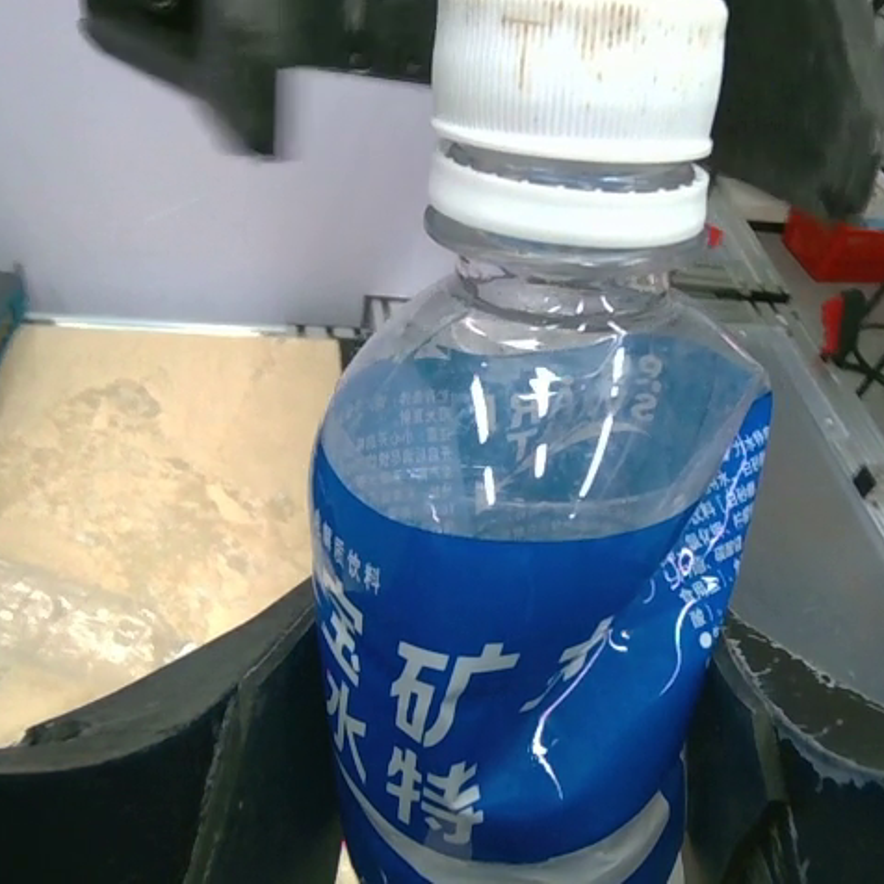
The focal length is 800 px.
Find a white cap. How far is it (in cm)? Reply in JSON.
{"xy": [578, 75], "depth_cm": 7.5}
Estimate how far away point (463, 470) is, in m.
0.083
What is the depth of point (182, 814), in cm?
6.9
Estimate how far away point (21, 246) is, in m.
0.739
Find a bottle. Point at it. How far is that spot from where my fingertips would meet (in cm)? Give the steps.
Where the fingertips would meet: at (518, 574), depth: about 14.8 cm
Bottle: at (539, 452), depth: about 8.4 cm
Forward = object depth - fingertip depth = 8.4 - 14.8 = -6.4 cm
Right of the fingertips: about 0.5 cm
Down from the fingertips: about -2.3 cm
Distance = sqrt(forward^2 + right^2 + down^2) = sqrt((-6.4)^2 + 0.5^2 + (-2.3)^2) = 6.8 cm
